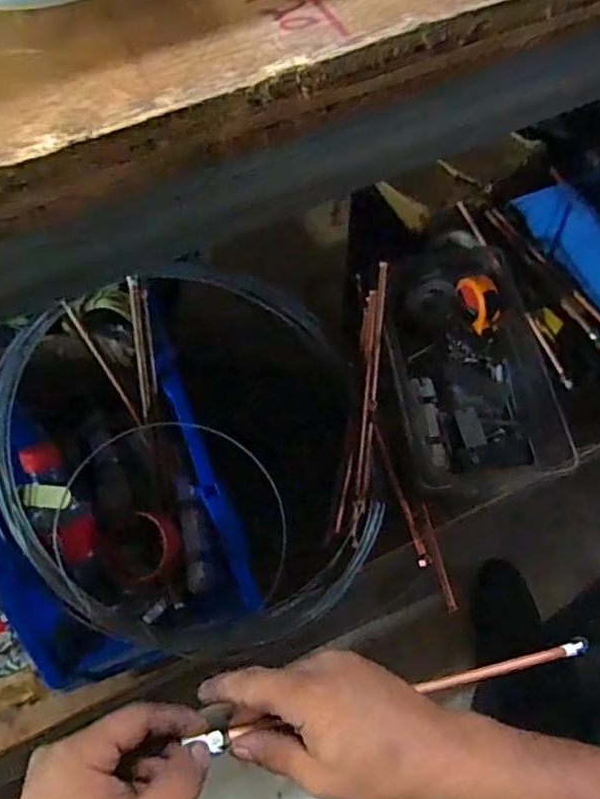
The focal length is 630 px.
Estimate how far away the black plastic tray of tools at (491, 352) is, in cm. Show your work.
Endpoints: (422, 244), (509, 490)
Actual span ≈ 32.7 cm
Apparent span = √((509 − 422)² + (490 − 244)²) = 261 px
Distance from the camera = focal length × actual span / apparent span = 630 × 32.7 / 261 = 78.9 cm
